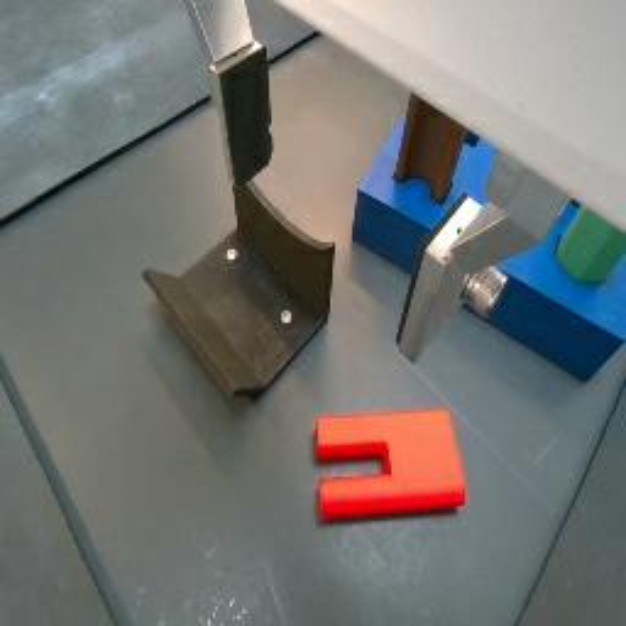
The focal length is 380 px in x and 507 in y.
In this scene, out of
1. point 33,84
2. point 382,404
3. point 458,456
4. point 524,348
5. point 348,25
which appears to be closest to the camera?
point 348,25

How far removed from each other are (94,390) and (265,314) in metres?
0.147

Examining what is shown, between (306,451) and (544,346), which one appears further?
(544,346)

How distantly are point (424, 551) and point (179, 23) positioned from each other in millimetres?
503

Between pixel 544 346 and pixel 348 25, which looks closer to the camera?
pixel 348 25

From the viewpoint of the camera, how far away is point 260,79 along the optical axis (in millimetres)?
157

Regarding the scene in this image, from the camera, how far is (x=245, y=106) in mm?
158

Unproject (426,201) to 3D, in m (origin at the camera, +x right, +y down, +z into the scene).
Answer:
(0.109, -0.075, 0.342)

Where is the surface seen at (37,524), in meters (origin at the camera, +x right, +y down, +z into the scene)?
(-0.172, 0.102, 0.243)

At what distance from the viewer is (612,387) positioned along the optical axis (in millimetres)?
319

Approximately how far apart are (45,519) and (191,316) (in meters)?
0.142

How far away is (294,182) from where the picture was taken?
1.396ft

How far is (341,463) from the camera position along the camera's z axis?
286mm

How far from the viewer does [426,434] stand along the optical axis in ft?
0.909

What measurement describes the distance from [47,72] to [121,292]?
0.210 metres

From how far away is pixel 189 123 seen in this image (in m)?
0.469

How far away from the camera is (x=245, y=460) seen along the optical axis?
0.286 meters

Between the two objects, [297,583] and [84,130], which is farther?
[84,130]

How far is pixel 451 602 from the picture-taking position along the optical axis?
0.247 metres

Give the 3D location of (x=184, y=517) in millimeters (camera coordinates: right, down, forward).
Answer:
(-85, 108, 267)

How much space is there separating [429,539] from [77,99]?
0.471 m

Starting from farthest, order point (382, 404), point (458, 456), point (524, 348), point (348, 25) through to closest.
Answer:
point (524, 348) > point (382, 404) > point (458, 456) > point (348, 25)

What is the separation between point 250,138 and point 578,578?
0.896 feet
